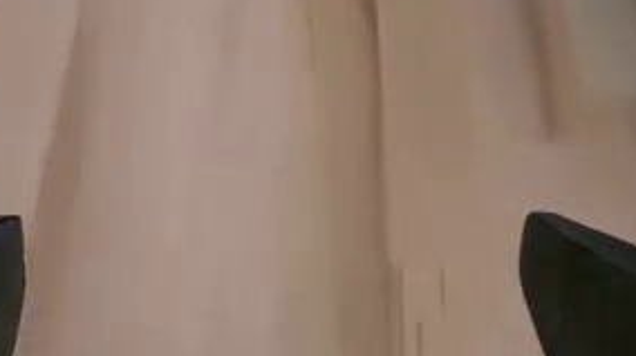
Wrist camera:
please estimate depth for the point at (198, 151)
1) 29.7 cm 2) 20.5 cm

1

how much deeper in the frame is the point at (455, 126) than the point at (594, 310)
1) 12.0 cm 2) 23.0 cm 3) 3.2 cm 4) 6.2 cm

2

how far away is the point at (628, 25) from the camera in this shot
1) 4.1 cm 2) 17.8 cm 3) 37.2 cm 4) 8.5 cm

3

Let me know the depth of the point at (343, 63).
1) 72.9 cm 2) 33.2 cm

2

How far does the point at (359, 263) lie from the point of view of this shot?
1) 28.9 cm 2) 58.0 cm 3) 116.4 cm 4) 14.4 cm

1

